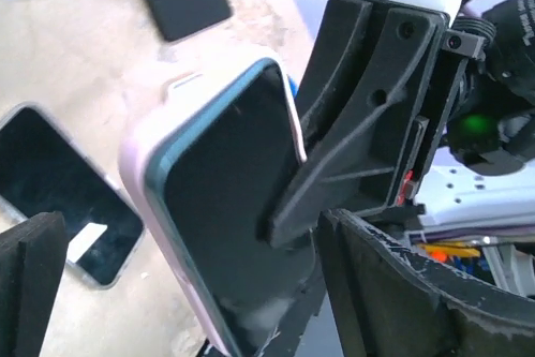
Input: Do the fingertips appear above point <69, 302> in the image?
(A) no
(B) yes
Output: (B) yes
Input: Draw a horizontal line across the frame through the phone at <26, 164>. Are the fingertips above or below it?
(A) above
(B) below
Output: (B) below
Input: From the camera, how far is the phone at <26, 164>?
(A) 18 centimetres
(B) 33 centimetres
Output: (B) 33 centimetres
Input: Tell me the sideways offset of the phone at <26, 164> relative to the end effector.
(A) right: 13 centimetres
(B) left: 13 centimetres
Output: (B) left: 13 centimetres
